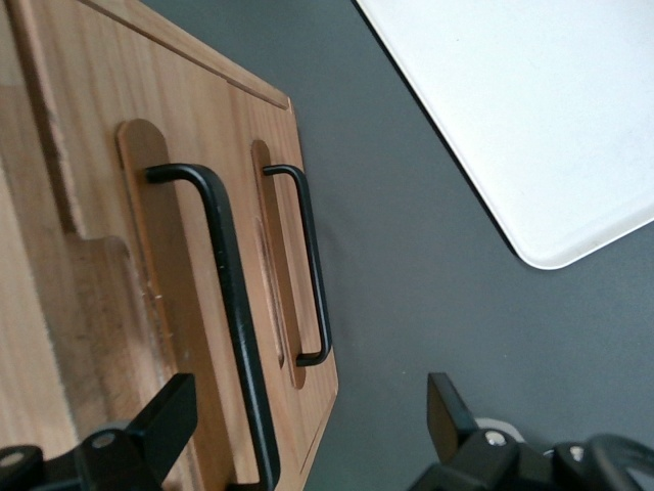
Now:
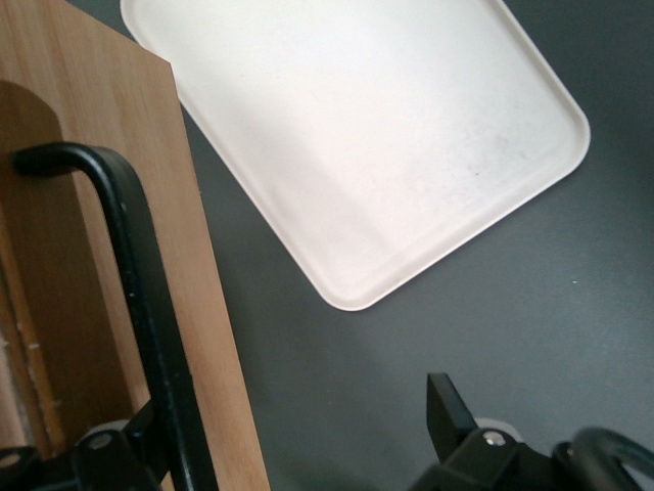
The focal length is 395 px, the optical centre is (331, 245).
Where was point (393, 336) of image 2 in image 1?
[583, 295]
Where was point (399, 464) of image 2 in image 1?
[572, 415]
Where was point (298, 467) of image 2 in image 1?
hidden
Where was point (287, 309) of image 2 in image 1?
[478, 267]
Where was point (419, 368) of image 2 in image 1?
[604, 326]
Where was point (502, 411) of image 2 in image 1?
out of view
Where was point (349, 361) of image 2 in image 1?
[535, 318]
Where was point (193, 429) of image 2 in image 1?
on the gripper
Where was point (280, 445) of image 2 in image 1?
hidden
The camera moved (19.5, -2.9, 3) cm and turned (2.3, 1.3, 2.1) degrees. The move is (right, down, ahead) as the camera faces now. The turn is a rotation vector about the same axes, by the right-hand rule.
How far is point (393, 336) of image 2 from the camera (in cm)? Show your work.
Match in image 1: (583, 295)
Lens distortion: small
Without the rotation = (583, 295) rotated by (-2.3, -1.3, -2.1) degrees = (574, 301)
Parallax in x = 574 − 393 = 181 px
Pixels from centre = 574 − 331 = 243 px
Depth = (focal length × move right − pixels from centre × move ahead) / parallax = (395 × 19.5 − 243 × 3) / 181 = (7702.5 − 729) / 181 = 6973.5 / 181 = 38.5 cm
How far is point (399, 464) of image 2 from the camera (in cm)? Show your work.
Match in image 1: (572, 415)
Lens distortion: small
Without the rotation = (572, 415) rotated by (-2.3, -1.3, -2.1) degrees = (570, 423)
Parallax in x = 570 − 399 = 171 px
Pixels from centre = 570 − 331 = 239 px
Depth = (focal length × move right − pixels from centre × move ahead) / parallax = (395 × 19.5 − 239 × 3) / 171 = (7702.5 − 717) / 171 = 6985.5 / 171 = 40.9 cm
